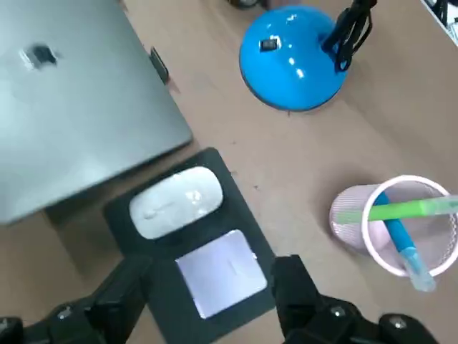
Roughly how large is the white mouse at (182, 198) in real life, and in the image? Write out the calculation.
Actual size ≈ 10.9 cm
Edges: (134, 223), (218, 181)
Size in the image = sqrt((218 - 134)^2 + (223 - 181)^2) = 94 px
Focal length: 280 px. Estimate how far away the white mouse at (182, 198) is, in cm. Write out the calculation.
Depth = focal length * actual size / size in the image = 280 * 10.9 / 94 = 32.5 cm
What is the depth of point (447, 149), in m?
0.345
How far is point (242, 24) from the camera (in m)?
0.363
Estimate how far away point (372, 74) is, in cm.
35.5
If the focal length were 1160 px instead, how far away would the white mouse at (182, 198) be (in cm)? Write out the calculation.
Depth = focal length * actual size / size in the image = 1160 * 10.9 / 94 = 134.5 cm
